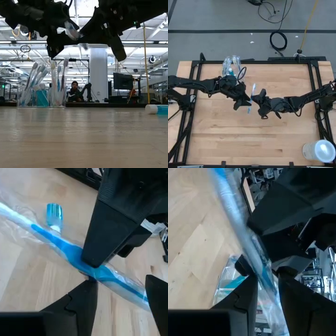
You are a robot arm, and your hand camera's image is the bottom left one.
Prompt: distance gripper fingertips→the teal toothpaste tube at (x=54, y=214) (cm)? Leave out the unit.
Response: 27.7

